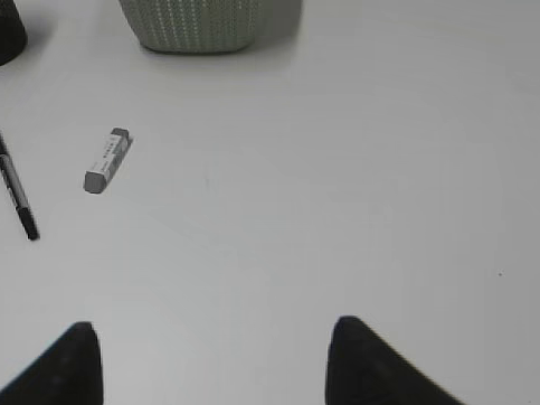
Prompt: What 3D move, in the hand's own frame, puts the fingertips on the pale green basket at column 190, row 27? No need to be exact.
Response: left by 1 in, up by 2 in, forward by 17 in

